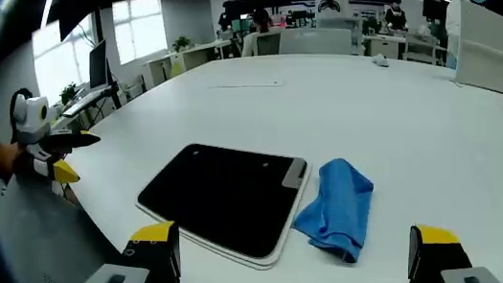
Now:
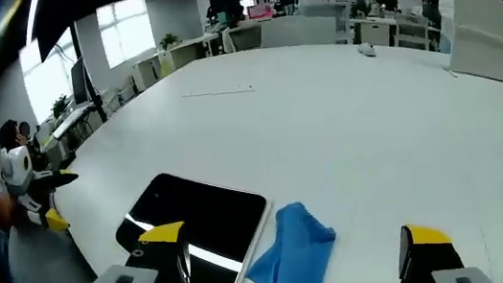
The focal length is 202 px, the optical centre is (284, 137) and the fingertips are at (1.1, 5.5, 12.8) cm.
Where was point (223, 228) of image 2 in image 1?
[264, 187]
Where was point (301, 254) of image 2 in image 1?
[348, 201]
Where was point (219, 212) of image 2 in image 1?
[258, 174]
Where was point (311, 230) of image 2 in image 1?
[355, 181]
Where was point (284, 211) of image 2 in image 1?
[328, 166]
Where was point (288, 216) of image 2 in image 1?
[333, 169]
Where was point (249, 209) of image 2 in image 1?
[289, 171]
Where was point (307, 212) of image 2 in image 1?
[350, 166]
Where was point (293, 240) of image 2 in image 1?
[339, 189]
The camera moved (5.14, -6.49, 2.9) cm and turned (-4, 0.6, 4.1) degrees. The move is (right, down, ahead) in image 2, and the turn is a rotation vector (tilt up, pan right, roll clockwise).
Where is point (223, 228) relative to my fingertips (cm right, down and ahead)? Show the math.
Same point in image 1: (264, 187)
Lens distortion: too large to triangulate
Depth by eye ≈ 22.0 cm
Right of the camera ≈ -7.4 cm
Down from the camera ≈ 11.2 cm
Offset = (right, down, depth) − fingertips = (-7.4, 11.2, 22.0) − (1.1, 5.5, 12.8) = (-8.5, 5.7, 9.2) cm
Would the fingertips close on that exact spot? no
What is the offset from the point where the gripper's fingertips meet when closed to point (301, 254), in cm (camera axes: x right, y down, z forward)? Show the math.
Same point in image 1: (348, 201)
Lens distortion: too large to triangulate
Depth by eye ≈ 16.6 cm
Right of the camera ≈ 1.6 cm
Down from the camera ≈ 11.0 cm
Offset = (right, down, depth) − fingertips = (1.6, 11.0, 16.6) − (1.1, 5.5, 12.8) = (0.5, 5.5, 3.8) cm
Would the fingertips close on that exact spot? no
